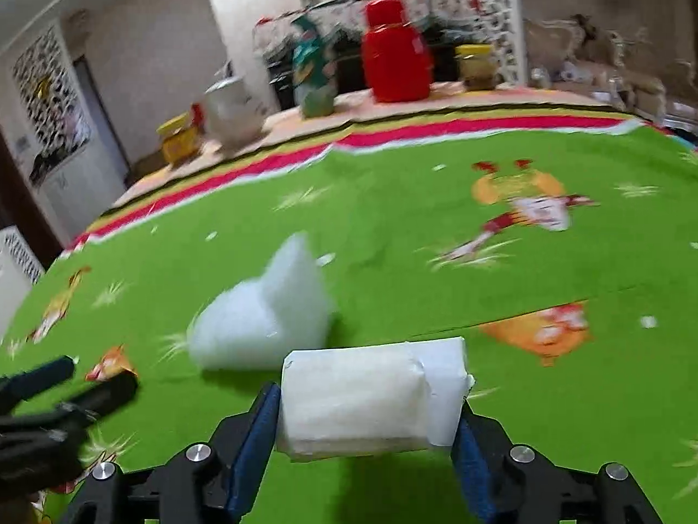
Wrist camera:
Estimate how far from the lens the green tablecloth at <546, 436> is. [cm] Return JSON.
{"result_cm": 13.3}
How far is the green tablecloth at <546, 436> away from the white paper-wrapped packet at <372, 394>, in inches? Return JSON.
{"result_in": 3.8}
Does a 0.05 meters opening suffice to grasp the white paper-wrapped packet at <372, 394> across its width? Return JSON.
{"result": true}
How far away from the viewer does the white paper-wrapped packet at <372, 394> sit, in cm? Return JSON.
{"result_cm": 10.0}
